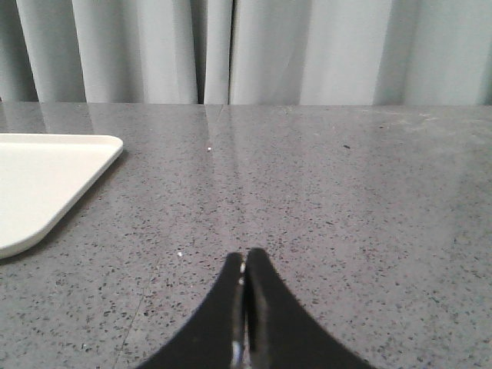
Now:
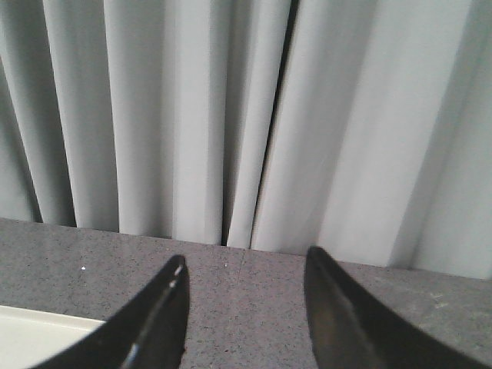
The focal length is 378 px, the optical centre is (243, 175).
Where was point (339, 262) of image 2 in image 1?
[325, 106]
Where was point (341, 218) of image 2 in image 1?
[321, 62]
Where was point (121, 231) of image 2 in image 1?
[88, 100]
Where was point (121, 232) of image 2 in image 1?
[88, 101]
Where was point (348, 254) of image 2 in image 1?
[332, 104]
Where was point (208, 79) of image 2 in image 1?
out of view
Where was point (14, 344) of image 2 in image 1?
out of view
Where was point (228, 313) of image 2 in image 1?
[208, 135]
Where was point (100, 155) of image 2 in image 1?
[56, 16]
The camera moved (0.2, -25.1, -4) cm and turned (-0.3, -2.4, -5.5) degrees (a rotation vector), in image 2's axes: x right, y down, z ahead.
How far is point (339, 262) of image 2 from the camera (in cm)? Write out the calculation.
Same point in image 1: (325, 106)
Lens distortion: small
With the camera's turn undone = (325, 106) rotated by (0.3, 2.4, 5.5) degrees = (348, 112)
Disparity in y = 112 - 262 = -150 px
Pixels from centre = 112 - 175 = -63 px
Depth = (focal length * move down - pixels from centre * move ahead) / disparity = (378 * (-25.1) - (-63) * (-4)) / (-150) = (-9487.8 - 252) / (-150) = -9739.8 / (-150) = 64.9 cm
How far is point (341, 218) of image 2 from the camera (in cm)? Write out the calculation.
Same point in image 1: (321, 62)
Lens distortion: small
With the camera's turn undone = (321, 62) rotated by (0.3, 2.4, 5.5) degrees = (349, 68)
Disparity in y = 68 - 218 = -150 px
Pixels from centre = 68 - 175 = -107 px
Depth = (focal length * move down - pixels from centre * move ahead) / disparity = (378 * (-25.1) - (-107) * (-4)) / (-150) = (-9487.8 - 428) / (-150) = -9915.8 / (-150) = 66.1 cm
